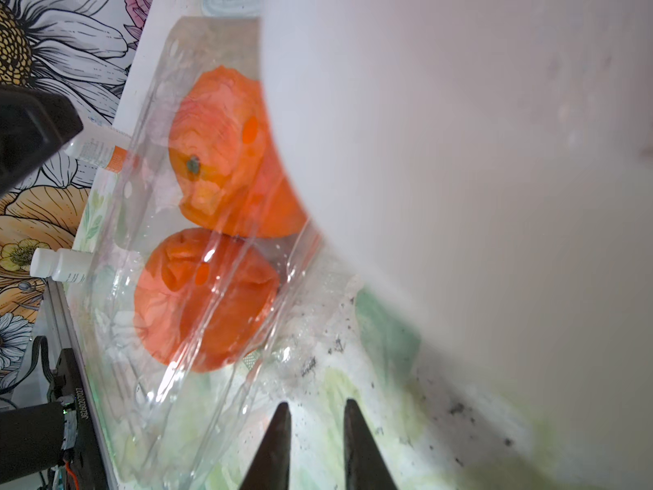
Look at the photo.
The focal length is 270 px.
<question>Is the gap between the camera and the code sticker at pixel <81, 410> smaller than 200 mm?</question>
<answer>nope</answer>
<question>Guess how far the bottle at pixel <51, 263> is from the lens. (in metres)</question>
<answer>about 0.278 m</answer>
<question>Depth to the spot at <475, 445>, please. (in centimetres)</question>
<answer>about 9.9 cm</answer>
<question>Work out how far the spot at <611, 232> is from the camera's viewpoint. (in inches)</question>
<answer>about 3.6 in</answer>
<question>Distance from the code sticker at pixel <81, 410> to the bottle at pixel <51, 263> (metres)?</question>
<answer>about 0.154 m</answer>
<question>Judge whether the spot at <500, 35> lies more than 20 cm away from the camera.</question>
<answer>nope</answer>
